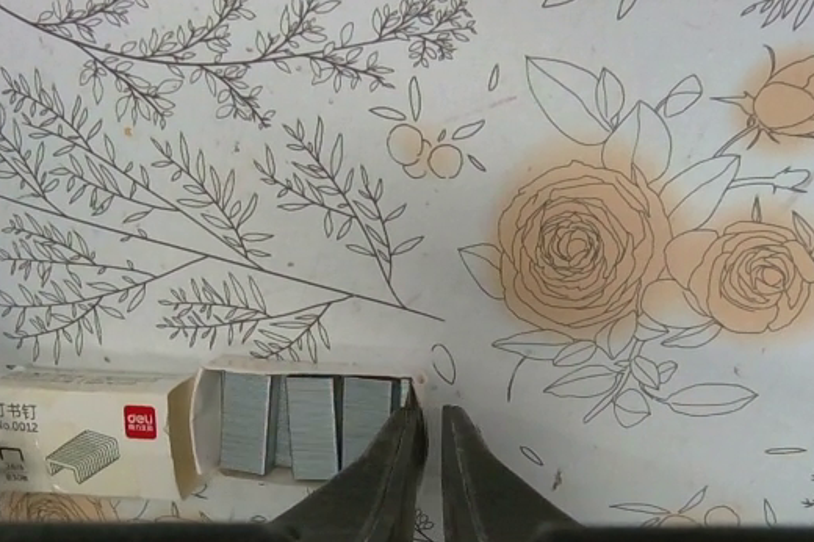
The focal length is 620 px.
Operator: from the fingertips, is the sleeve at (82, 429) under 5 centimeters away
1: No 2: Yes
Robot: 1: No
